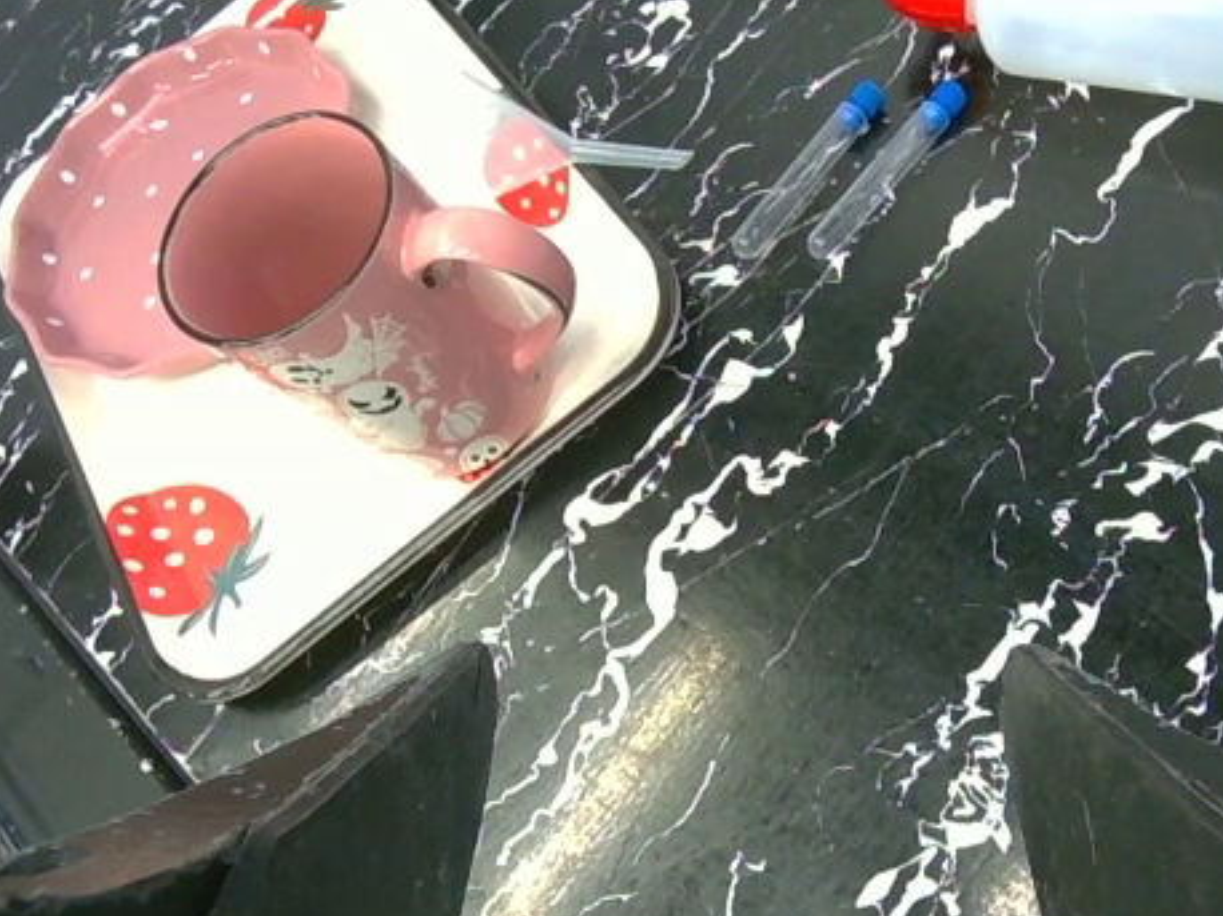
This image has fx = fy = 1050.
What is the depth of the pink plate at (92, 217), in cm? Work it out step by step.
Real size ≈ 18.9 cm
Opposite edges: (74, 364), (248, 30)
Size in pixels = √((248 − 74)² + (364 − 30)²) = 377 px
Depth = focal length × real size / size in pixels = 1050 × 18.9 / 377 = 52.6 cm
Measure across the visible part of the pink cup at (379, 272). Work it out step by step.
Real size ≈ 7.4 cm
Opposite edges: (310, 394), (424, 195)
Size in pixels = √((424 − 310)² + (394 − 195)²) = 229 px
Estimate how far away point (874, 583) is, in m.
0.361
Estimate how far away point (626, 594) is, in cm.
38.7
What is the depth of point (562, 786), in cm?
36.8
